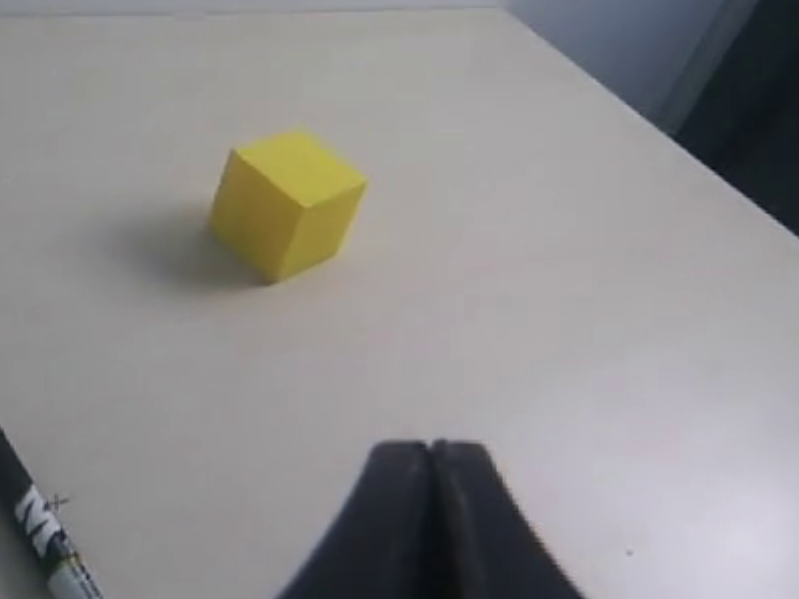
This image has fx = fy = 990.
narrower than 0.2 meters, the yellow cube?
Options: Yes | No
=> Yes
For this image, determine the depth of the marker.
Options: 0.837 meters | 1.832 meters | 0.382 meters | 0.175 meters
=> 0.382 meters
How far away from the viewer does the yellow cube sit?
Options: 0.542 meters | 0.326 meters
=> 0.542 meters
